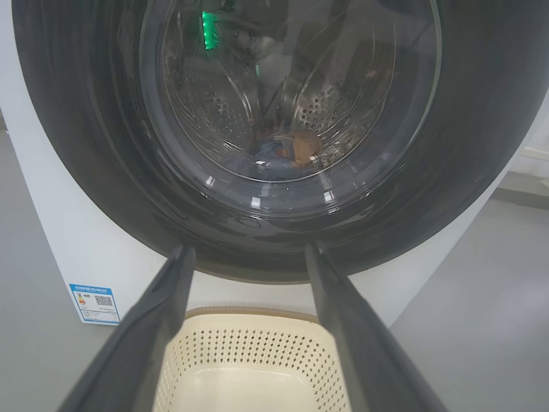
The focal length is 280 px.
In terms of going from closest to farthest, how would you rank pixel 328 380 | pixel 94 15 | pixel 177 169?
pixel 94 15 < pixel 177 169 < pixel 328 380

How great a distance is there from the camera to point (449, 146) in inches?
11.72

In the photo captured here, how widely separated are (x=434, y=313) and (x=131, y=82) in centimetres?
75.5

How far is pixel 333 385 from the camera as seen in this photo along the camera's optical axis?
444mm

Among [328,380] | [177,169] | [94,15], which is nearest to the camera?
[94,15]

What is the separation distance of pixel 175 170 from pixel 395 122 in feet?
0.842

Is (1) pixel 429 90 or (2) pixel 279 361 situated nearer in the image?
(1) pixel 429 90

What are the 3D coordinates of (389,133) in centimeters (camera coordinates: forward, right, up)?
(32.5, 13.3, 8.3)

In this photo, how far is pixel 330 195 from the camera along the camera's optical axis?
363 mm

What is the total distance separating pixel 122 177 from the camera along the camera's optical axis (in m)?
0.285

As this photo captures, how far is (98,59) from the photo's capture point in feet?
0.767

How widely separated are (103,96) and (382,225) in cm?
33.5

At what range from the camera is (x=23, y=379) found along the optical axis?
0.408 m

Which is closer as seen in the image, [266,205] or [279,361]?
[266,205]

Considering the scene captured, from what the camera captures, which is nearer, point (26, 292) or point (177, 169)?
point (177, 169)

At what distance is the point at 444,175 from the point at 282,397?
43.5cm

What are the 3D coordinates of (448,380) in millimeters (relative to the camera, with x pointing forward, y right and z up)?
(540, 331, -332)

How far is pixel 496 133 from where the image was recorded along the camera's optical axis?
283 millimetres

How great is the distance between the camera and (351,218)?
1.161ft

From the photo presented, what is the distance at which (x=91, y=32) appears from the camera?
8.71 inches

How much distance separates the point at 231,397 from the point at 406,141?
476 millimetres

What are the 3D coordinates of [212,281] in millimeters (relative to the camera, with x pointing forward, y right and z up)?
(427, -95, -117)

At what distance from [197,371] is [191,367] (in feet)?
0.050
